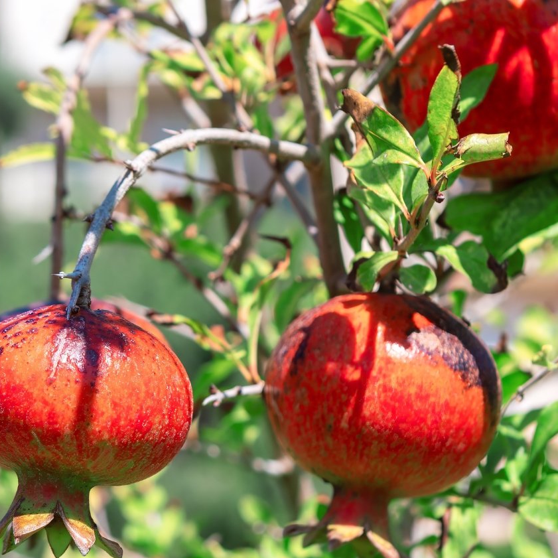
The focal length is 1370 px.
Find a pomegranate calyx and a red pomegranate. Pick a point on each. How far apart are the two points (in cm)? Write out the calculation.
Pomegranate calyx: pixel (52, 517), depth ~ 44.6 cm
Red pomegranate: pixel (381, 408), depth ~ 46.5 cm
Offset across the image ~ 11.3 cm
Depth offset = 46.5 - 44.6 = 1.9 cm
Distance = sqrt(offset across the image**2 + depth offset**2) = sqrt(11.3**2 + 1.9**2) = 11.5 cm
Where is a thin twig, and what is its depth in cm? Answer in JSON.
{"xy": [62, 148], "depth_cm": 57.9}
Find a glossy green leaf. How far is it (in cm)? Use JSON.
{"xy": [517, 213], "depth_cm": 53.4}
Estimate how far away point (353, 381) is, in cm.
47.0
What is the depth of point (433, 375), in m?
0.469
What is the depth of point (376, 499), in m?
0.496
